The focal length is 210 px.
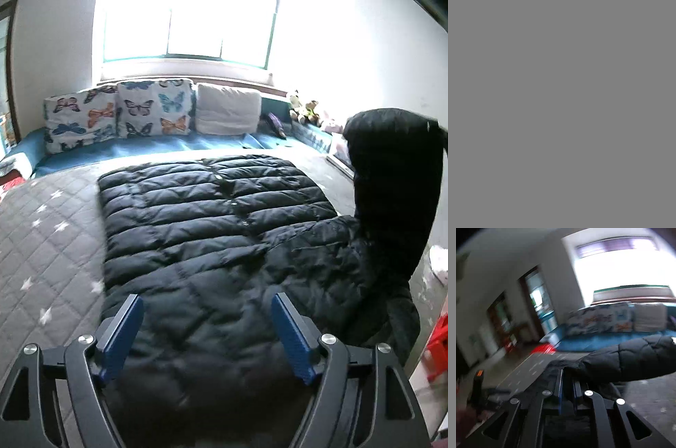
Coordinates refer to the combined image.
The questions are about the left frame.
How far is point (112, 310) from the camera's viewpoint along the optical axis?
0.184 meters

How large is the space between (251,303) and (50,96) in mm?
2440

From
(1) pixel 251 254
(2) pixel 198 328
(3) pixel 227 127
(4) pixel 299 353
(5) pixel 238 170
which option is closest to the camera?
(4) pixel 299 353

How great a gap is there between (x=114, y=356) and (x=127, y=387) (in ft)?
0.346

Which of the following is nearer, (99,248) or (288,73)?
(99,248)

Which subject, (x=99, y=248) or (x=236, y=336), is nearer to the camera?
(x=236, y=336)

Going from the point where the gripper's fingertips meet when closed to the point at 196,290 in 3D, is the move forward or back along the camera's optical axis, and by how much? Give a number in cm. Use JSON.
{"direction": "forward", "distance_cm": 7.7}

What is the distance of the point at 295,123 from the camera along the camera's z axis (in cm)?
252.6

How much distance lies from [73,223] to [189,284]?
28.6cm

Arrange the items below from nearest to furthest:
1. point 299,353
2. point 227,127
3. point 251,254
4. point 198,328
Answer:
point 299,353 → point 198,328 → point 251,254 → point 227,127

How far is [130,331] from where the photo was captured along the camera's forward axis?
0.085 meters

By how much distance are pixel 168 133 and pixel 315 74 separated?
211.4 cm

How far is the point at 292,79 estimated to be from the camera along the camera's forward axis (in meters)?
2.540

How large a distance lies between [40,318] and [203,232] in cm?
28.0

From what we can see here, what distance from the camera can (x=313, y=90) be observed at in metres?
2.276

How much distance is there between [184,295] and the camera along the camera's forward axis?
20.1 centimetres

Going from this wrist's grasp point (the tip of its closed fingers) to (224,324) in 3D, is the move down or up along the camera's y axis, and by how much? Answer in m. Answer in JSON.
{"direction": "down", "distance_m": 0.045}

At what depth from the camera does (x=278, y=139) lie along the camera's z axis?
7.382 ft

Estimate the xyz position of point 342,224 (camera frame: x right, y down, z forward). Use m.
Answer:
(0.228, -0.001, 0.363)

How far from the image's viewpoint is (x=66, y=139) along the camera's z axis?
4.647 ft

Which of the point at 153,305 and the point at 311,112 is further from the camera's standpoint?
the point at 311,112

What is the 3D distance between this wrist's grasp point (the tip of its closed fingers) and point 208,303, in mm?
70

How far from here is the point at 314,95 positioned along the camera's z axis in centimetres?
229.8

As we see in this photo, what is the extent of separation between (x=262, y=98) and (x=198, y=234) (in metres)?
2.574

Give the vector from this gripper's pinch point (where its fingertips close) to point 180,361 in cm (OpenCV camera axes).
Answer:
(-2.2, 6.9, 1.6)

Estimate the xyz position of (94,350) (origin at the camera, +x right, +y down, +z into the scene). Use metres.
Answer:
(-0.048, 0.047, 0.058)

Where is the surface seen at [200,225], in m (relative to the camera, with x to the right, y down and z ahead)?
(-0.035, 0.003, 0.320)
